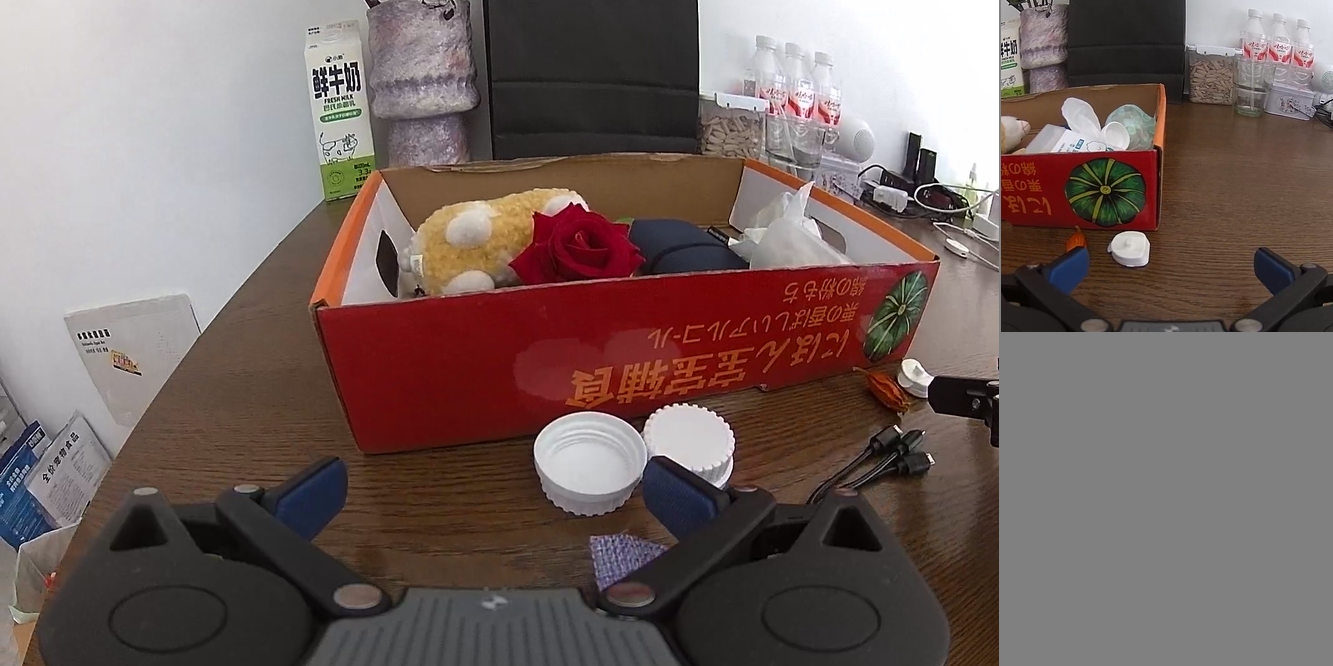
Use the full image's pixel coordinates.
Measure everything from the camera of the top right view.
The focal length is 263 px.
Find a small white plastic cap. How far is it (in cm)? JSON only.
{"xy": [1129, 248], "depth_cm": 17.5}
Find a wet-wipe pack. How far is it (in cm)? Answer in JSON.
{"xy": [1059, 142], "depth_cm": 19.4}
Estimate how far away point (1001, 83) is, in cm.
53.1
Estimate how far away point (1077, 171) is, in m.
0.17
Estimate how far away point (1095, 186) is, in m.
0.18
